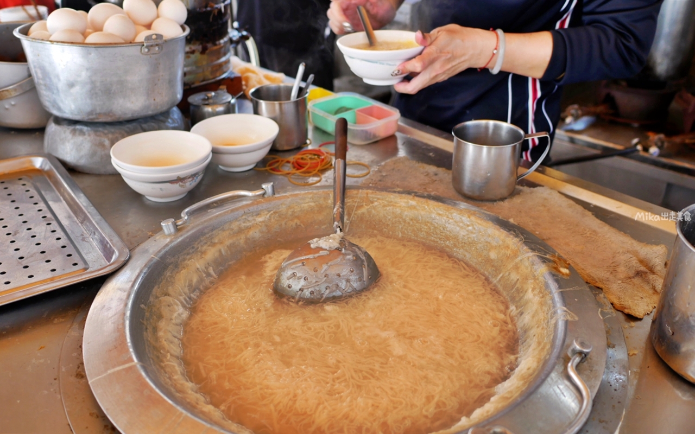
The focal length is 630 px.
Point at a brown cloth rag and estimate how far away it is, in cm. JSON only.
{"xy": [558, 230], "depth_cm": 69.0}
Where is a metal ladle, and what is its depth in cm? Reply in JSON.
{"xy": [329, 252], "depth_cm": 63.9}
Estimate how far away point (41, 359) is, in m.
0.551
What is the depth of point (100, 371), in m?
0.507
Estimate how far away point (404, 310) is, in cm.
62.3
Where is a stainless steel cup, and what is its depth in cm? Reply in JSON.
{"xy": [488, 158], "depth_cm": 71.4}
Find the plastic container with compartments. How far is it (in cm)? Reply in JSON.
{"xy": [357, 116], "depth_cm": 94.3}
